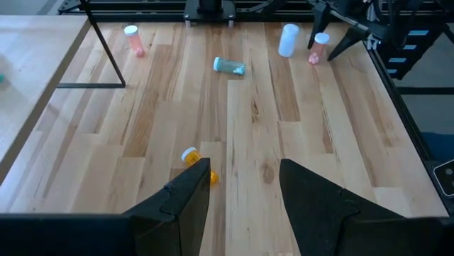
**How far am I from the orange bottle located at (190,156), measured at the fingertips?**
About 24.7 cm

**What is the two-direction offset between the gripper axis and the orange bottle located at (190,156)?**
Left: 6.8 cm / down: 10.1 cm

